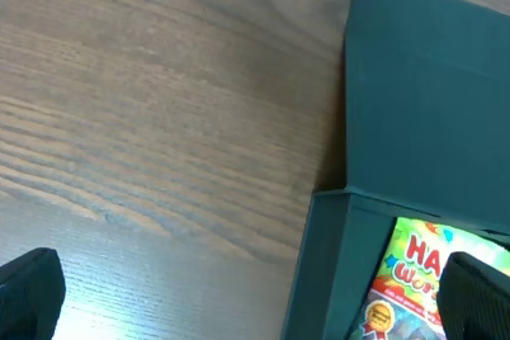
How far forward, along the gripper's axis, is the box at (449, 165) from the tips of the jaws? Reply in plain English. Approx. 22.8 cm.
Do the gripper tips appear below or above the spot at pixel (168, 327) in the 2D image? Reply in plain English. In the 2D image, the gripper tips are above the spot at pixel (168, 327).
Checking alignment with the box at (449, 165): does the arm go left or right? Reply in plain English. Right, as far as I can tell.
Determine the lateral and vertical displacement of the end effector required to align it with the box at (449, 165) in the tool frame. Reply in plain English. It's 17.1 cm right and 11.0 cm down in the gripper's frame.
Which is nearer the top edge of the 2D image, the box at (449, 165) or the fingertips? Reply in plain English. The box at (449, 165) is nearer the top of the 2D image than the fingertips.
